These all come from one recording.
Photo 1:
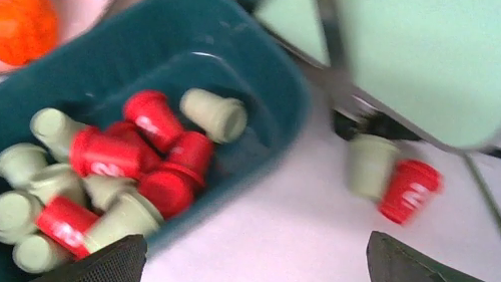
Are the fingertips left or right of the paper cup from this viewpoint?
Right

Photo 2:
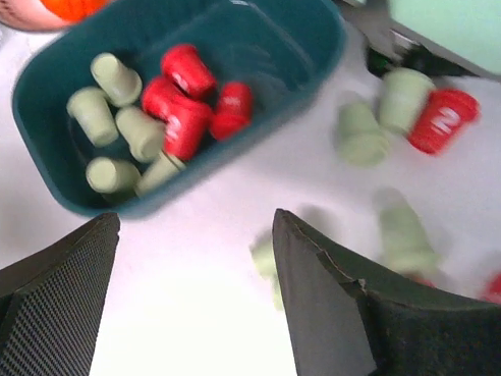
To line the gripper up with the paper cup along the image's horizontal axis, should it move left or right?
Left

